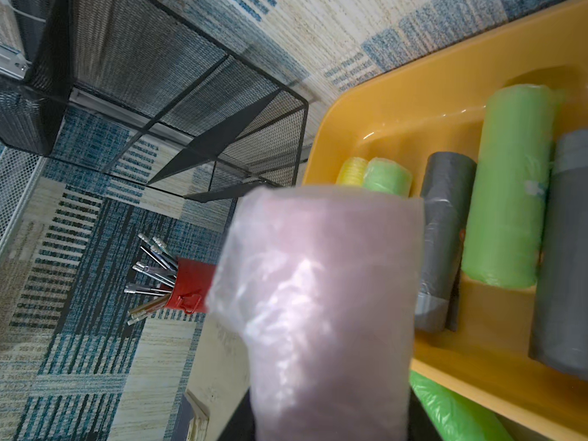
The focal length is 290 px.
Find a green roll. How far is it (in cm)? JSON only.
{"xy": [504, 226], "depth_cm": 20.9}
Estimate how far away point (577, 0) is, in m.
0.193
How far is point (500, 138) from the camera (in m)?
0.226
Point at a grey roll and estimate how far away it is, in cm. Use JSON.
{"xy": [578, 322], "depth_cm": 17.2}
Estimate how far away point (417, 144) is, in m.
0.343
